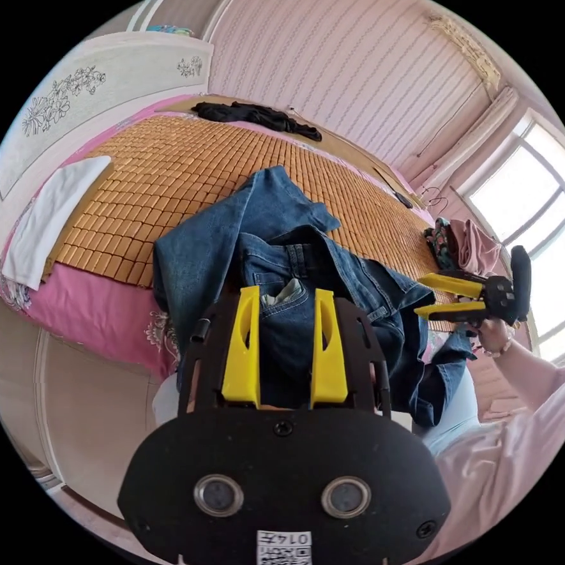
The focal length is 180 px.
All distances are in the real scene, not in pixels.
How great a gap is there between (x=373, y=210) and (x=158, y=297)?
86.6 cm

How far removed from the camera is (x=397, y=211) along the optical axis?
2.988 ft

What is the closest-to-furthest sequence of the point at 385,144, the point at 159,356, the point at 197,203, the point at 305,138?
1. the point at 159,356
2. the point at 197,203
3. the point at 305,138
4. the point at 385,144

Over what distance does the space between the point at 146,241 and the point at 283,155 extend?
67.1cm

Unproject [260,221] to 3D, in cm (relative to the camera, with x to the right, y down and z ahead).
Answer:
(-5.0, -13.9, 39.4)

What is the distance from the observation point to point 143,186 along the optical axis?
0.351 meters

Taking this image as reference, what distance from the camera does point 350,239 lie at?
537 mm

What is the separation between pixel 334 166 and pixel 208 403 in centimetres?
111.9

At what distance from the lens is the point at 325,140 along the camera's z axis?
3.907 ft

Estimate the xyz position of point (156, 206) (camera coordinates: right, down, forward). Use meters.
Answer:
(-0.292, -0.175, 0.336)

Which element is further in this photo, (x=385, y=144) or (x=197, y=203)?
(x=385, y=144)

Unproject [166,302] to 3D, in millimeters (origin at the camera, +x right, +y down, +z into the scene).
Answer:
(-176, 29, 240)

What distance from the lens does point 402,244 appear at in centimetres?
70.3

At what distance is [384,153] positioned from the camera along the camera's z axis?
5.595 feet

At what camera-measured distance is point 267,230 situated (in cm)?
38.5

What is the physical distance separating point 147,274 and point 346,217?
0.618 meters

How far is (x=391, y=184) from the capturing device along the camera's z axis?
122.3 cm

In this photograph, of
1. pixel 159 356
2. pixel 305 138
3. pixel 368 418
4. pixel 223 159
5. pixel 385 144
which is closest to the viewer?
pixel 368 418

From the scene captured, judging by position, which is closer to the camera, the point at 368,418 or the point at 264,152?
the point at 368,418

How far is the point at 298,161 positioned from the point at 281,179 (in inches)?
12.25

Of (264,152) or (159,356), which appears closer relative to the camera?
(159,356)

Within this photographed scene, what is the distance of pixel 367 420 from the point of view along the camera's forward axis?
0.045m

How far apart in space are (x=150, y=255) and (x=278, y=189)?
380mm
